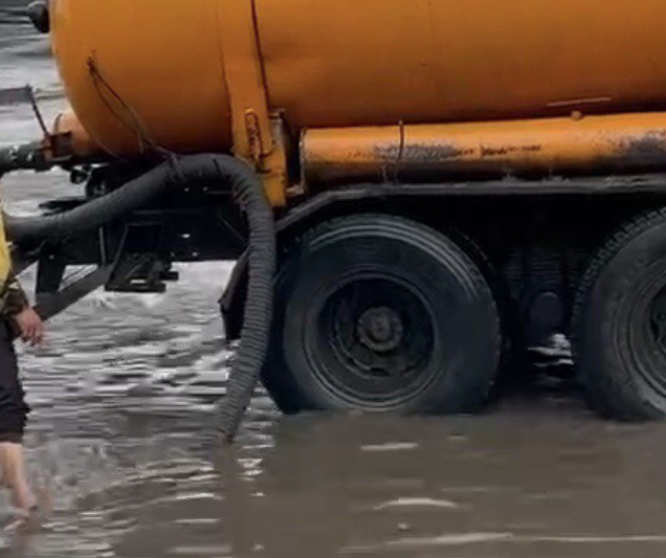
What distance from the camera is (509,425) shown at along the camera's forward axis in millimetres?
7391

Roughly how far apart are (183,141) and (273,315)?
94 cm

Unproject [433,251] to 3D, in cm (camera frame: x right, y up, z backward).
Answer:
(44, 12, -745)

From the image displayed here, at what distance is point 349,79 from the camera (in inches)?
295

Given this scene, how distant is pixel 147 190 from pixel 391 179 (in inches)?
45.3

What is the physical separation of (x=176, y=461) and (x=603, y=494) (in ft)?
6.01

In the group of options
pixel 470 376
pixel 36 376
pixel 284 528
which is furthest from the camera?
pixel 36 376

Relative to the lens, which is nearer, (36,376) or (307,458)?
(307,458)

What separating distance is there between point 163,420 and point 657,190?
248 cm

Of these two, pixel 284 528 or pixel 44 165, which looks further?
pixel 44 165

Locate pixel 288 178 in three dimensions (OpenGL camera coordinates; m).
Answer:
(-0.20, 0.46, -7.70)

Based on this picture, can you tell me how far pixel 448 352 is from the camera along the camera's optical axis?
7469 millimetres

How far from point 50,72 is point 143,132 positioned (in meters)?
19.5

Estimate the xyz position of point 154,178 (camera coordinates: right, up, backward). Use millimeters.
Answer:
(-822, 463, -7782)

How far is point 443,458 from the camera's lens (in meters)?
6.97

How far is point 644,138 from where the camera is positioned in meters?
7.18

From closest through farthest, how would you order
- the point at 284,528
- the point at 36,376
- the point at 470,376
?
the point at 284,528 < the point at 470,376 < the point at 36,376

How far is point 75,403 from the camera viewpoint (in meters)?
8.30

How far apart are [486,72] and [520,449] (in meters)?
1.64

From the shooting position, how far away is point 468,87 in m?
7.45

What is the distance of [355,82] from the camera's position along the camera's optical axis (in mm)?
7494

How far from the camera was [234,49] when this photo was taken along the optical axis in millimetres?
7486
